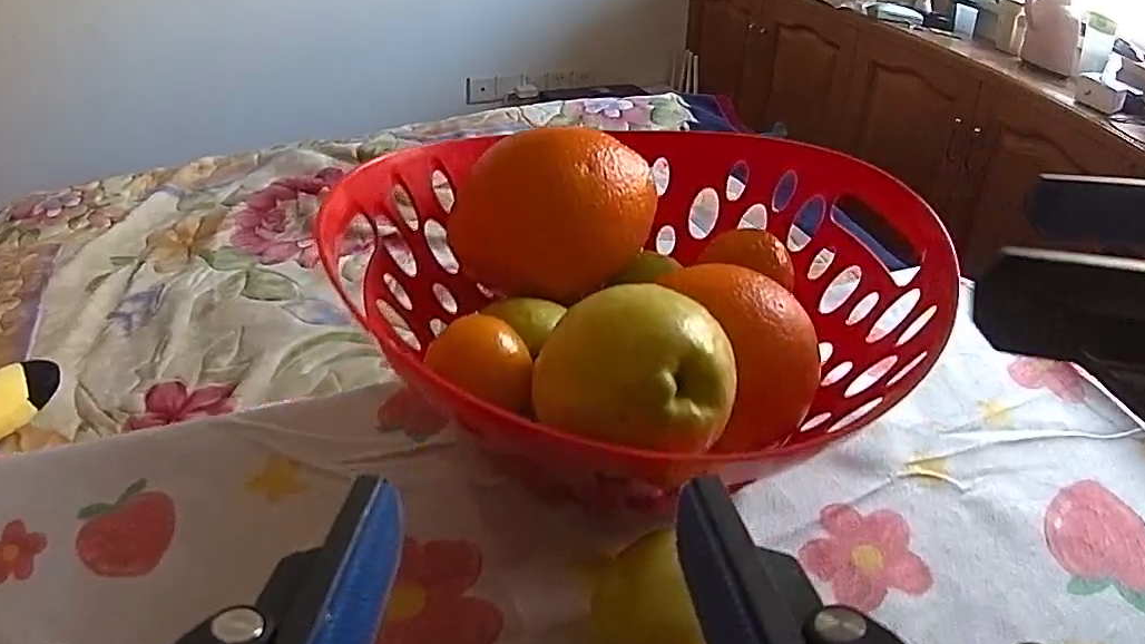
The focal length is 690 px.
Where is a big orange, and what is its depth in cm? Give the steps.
Pixel: (557, 210)
Opposite edges: (457, 199), (652, 226)
Size in pixels = √((652 - 457)² + (226 - 199)²) = 197 px
True size ≈ 8.5 cm
Distance = focal length × true size / size in pixels = 690 × 8.5 / 197 = 29.8 cm
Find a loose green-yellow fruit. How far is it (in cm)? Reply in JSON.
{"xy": [644, 608], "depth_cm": 18.1}
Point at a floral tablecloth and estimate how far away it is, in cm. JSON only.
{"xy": [938, 526], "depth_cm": 24.8}
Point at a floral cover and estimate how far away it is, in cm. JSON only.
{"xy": [159, 257], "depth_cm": 90.5}
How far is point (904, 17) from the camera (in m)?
1.394
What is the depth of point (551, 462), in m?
0.193
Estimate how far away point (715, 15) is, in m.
1.984
